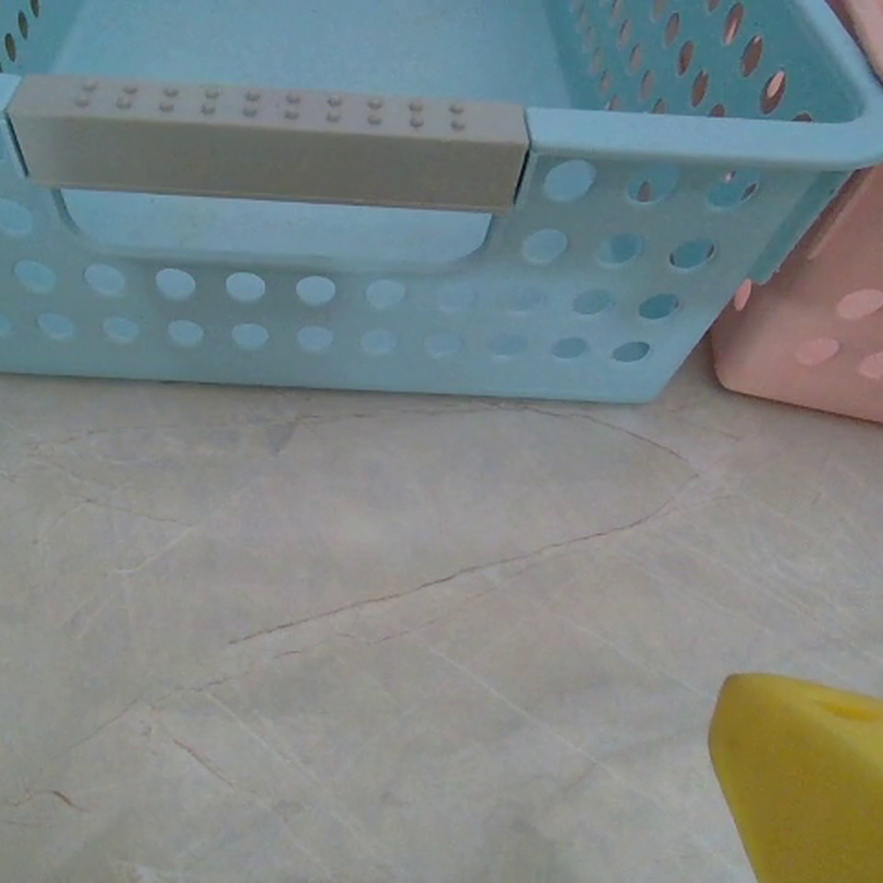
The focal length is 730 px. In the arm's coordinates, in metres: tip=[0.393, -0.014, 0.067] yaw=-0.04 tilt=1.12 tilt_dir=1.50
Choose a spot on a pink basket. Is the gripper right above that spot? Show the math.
Pink basket: at (837, 335)
Going straight down, the gripper lands at: (331, 800)
Error right in the picture ≈ 0.113 m
Error up in the picture ≈ 0.089 m
Picture right, in the arm's axes = (cos(yaw), sin(yaw)) = (cos(-0.04), sin(-0.04)) = (0.999, -0.040)
Picture up, in the arm's axes = (-sin(yaw), cos(yaw)) = (0.040, 0.999)
Move = error right × picture right + error up × picture up = 0.113 × (0.999, -0.040) + 0.089 × (0.040, 0.999) = (0.116, 0.084) m
Goal = tip + move = (0.393, -0.014) + (0.116, 0.084) = (0.509, 0.070) m
Distance to move = √(0.116² + 0.084²) = 0.143 m
Lined up (within 0.02 m)? 0.143 ≥ 0.02, so no
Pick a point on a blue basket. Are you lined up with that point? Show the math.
Blue basket: at (698, 127)
Going straight down, the gripper lands at: (331, 800)
Error right in the picture ≈ 0.054 m
Error up in the picture ≈ 0.079 m
Picture right, in the arm's axes = (cos(yaw), sin(yaw)) = (cos(-0.04), sin(-0.04)) = (0.999, -0.040)
Picture up, in the arm's axes = (-sin(yaw), cos(yaw)) = (0.040, 0.999)
Move = error right × picture right + error up × picture up = 0.054 × (0.999, -0.040) + 0.079 × (0.040, 0.999) = (0.057, 0.077) m
Goal = tip + move = (0.393, -0.014) + (0.057, 0.077) = (0.450, 0.063) m
Distance to move = √(0.057² + 0.077²) = 0.096 m
Lined up (within 0.02 m)? 0.096 ≥ 0.02, so no
